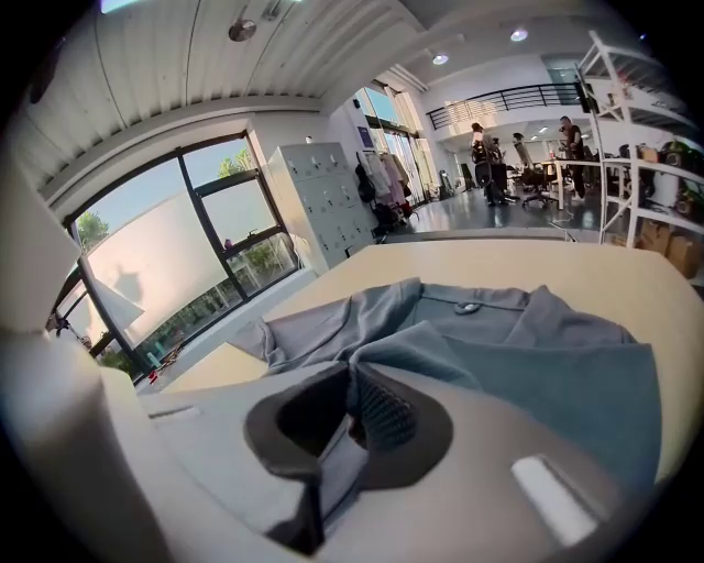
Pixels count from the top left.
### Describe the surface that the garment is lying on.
The garment is lying on a smooth, pale beige tabletop.

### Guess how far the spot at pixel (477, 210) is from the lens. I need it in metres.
2.61

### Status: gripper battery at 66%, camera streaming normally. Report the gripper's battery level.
The gripper's battery level is 66%.

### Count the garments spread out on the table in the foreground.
There is one garment spread out on the table.

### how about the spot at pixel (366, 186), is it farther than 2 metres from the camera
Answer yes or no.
Yes

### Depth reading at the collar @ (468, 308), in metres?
0.21

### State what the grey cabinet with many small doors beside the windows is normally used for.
It is normally used for storing personal belongings in separate locked compartments.

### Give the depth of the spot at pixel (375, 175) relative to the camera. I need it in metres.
2.46

